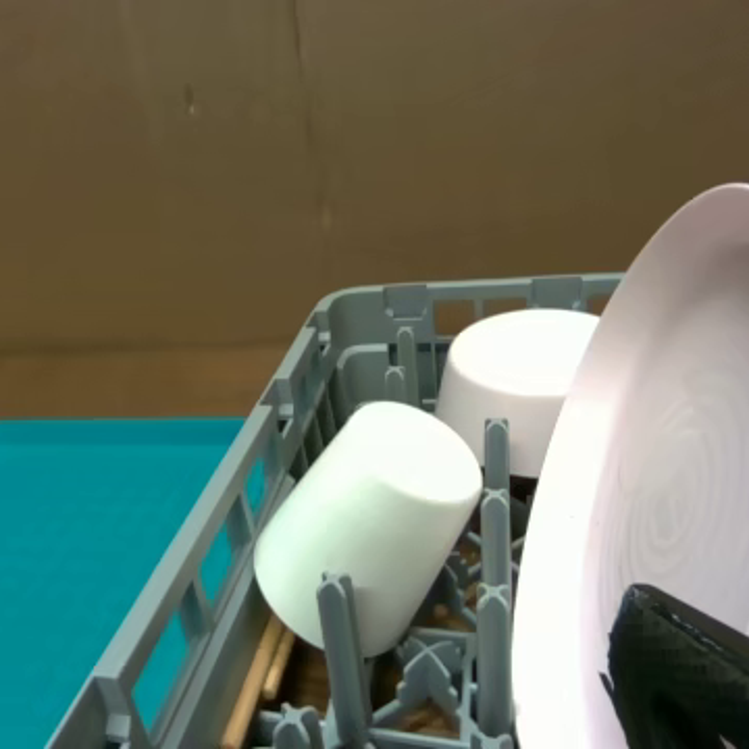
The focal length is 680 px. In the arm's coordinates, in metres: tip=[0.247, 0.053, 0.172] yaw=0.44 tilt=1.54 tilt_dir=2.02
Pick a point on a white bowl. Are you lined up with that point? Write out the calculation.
White bowl: pixel (512, 360)
Spot straight below the gripper: below the image
Offset right in the image ≈ 0.100 m
Offset up in the image ≈ 0.241 m
Image right, in the arm's axes = (cos(yaw), sin(yaw)) = (cos(0.44), sin(0.44)) = (0.905, 0.426)
Image up, in the arm's axes = (-sin(yaw), cos(yaw)) = (-0.426, 0.905)
Move = offset right × image right + offset up × image up = 0.100 × (0.905, 0.426) + 0.241 × (-0.426, 0.905) = (-0.012, 0.261) m
Target = tip + move = (0.247, 0.053) + (-0.012, 0.261) = (0.235, 0.314) m
Distance to move = √((-0.012)² + 0.261²) = 0.261 m
Lined up (within 0.02 m)? 0.261 ≥ 0.02, so no
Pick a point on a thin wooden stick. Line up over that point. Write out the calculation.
Thin wooden stick: pixel (240, 718)
Spot straight below the gripper: below the image
Offset right in the image ≈ -0.042 m
Offset up in the image ≈ 0.103 m
Image right, in the arm's axes = (cos(yaw), sin(yaw)) = (cos(0.44), sin(0.44)) = (0.905, 0.426)
Image up, in the arm's axes = (-sin(yaw), cos(yaw)) = (-0.426, 0.905)
Move = offset right × image right + offset up × image up = -0.042 × (0.905, 0.426) + 0.103 × (-0.426, 0.905) = (-0.082, 0.075) m
Target = tip + move = (0.247, 0.053) + (-0.082, 0.075) = (0.165, 0.128) m
Distance to move = √((-0.082)² + 0.075²) = 0.111 m
Lined up before moving (within 0.02 m)? 0.111 ≥ 0.02, so no
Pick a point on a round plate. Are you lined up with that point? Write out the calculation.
Round plate: pixel (706, 498)
Spot straight below the gripper: below the image
Offset right in the image ≈ 0.119 m
Offset up in the image ≈ 0.099 m
Image right, in the arm's axes = (cos(yaw), sin(yaw)) = (cos(0.44), sin(0.44)) = (0.905, 0.426)
Image up, in the arm's axes = (-sin(yaw), cos(yaw)) = (-0.426, 0.905)
Move = offset right × image right + offset up × image up = 0.119 × (0.905, 0.426) + 0.099 × (-0.426, 0.905) = (0.066, 0.140) m
Target = tip + move = (0.247, 0.053) + (0.066, 0.140) = (0.313, 0.193) m
Distance to move = √(0.066² + 0.140²) = 0.155 m
Lined up (within 0.02 m)? 0.155 ≥ 0.02, so no
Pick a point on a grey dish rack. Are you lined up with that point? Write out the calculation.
Grey dish rack: pixel (365, 356)
Spot straight below the gripper: below the image
Offset right in the image ≈ 0.031 m
Offset up in the image ≈ 0.358 m
Image right, in the arm's axes = (cos(yaw), sin(yaw)) = (cos(0.44), sin(0.44)) = (0.905, 0.426)
Image up, in the arm's axes = (-sin(yaw), cos(yaw)) = (-0.426, 0.905)
Move = offset right × image right + offset up × image up = 0.031 × (0.905, 0.426) + 0.358 × (-0.426, 0.905) = (-0.124, 0.337) m
Target = tip + move = (0.247, 0.053) + (-0.124, 0.337) = (0.123, 0.390) m
Distance to move = √((-0.124)² + 0.337²) = 0.359 m
Lined up (within 0.02 m)? 0.359 ≥ 0.02, so no
